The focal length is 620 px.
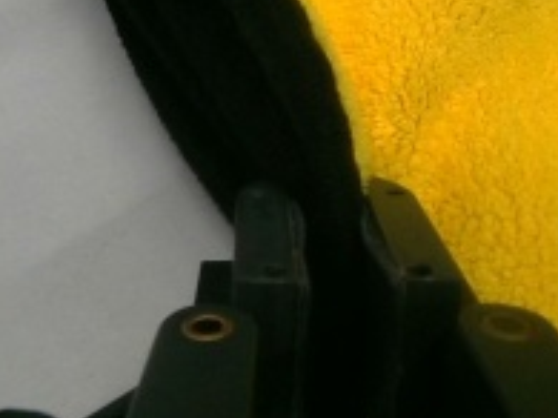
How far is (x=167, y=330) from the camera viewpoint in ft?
0.219

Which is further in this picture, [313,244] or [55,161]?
[55,161]

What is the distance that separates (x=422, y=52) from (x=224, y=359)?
0.072 m

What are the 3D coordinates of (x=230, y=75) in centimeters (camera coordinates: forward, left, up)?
(10.1, 0.8, 2.2)

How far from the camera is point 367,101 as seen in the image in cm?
10.6

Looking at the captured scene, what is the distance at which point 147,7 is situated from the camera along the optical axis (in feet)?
0.360

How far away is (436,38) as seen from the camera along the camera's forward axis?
0.369 ft

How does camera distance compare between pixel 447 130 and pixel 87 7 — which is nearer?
pixel 447 130

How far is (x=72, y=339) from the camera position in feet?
0.345

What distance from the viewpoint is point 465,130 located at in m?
0.110

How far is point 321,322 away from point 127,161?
5.3 cm

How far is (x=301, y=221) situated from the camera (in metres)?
0.087

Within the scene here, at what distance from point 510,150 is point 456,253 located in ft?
0.073

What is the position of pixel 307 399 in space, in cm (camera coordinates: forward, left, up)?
(8.5, -0.4, -2.6)

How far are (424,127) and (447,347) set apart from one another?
47 millimetres

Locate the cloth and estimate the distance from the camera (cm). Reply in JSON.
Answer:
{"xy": [536, 138], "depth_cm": 11.2}

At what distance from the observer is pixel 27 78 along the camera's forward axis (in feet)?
0.398
